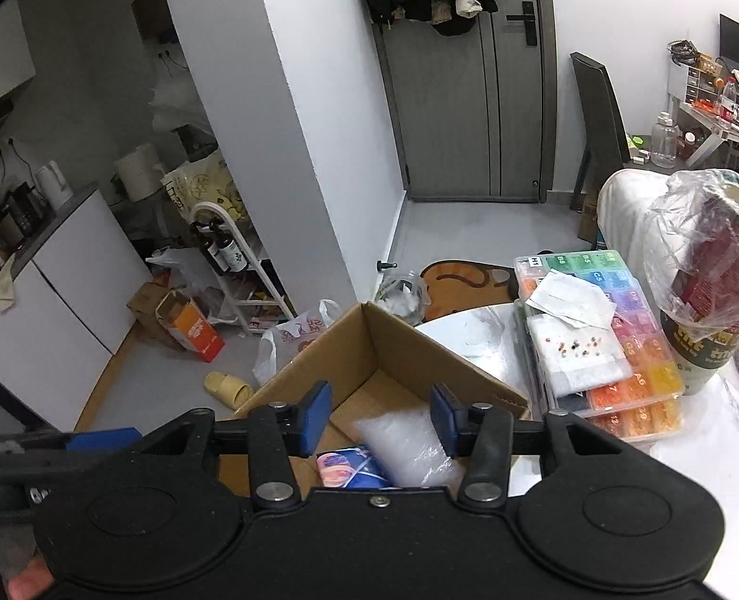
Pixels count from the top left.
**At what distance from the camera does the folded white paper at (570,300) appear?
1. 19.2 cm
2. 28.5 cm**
2. 28.5 cm

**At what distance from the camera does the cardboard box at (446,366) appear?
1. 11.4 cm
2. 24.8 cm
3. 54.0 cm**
2. 24.8 cm

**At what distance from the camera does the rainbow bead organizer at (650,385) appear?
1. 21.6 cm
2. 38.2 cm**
1. 21.6 cm

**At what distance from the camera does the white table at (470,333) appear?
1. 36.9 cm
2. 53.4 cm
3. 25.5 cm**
1. 36.9 cm

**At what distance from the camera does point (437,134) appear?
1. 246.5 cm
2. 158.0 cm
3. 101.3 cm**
2. 158.0 cm

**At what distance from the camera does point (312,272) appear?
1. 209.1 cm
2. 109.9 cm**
2. 109.9 cm

